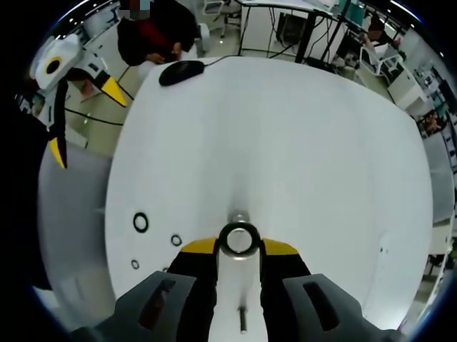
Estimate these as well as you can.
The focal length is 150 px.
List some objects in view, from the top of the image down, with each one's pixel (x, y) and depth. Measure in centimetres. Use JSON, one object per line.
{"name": "black computer mouse", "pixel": [180, 71], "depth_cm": 26.2}
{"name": "white desk", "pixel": [323, 165], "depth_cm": 22.7}
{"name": "silver metal cylinder", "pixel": [237, 216], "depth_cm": 21.0}

